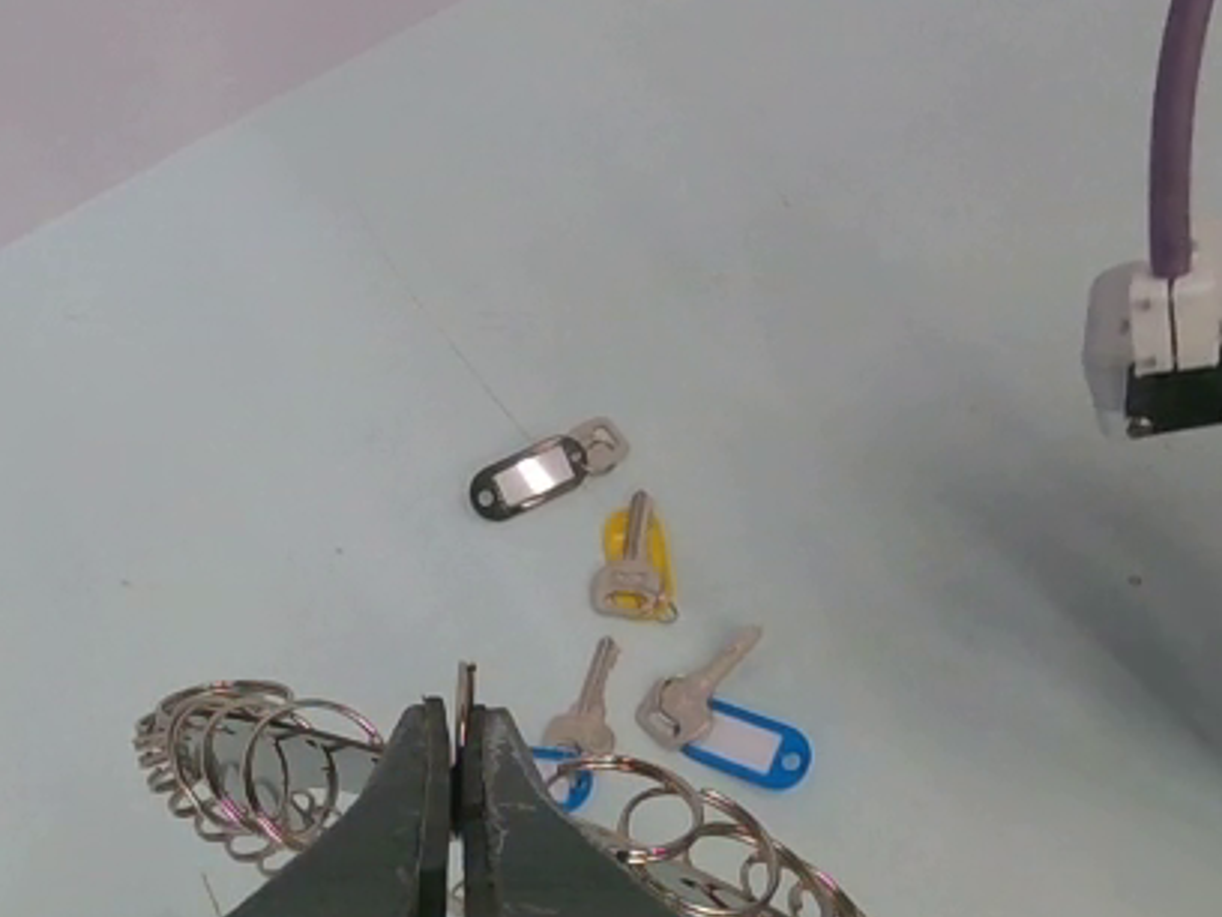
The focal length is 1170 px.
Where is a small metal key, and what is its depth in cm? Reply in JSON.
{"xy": [678, 717], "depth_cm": 40.2}
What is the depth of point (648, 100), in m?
0.56
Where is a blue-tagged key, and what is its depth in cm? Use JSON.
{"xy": [750, 747], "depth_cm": 39.0}
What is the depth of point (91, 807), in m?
0.45
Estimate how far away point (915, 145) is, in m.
0.51
